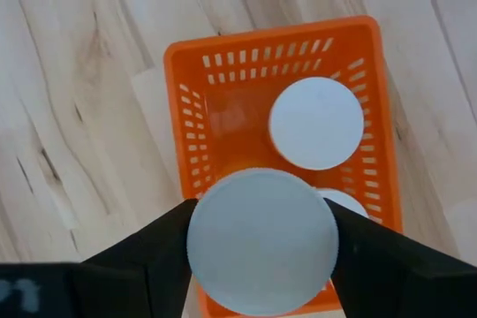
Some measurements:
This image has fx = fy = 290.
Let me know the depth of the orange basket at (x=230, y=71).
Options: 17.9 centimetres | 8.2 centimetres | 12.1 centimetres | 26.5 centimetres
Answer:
17.9 centimetres
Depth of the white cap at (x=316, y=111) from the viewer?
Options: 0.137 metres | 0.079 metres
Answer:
0.137 metres
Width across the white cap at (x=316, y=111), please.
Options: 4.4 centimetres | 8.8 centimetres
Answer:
4.4 centimetres
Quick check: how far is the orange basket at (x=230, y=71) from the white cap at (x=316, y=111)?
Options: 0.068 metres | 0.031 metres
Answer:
0.068 metres
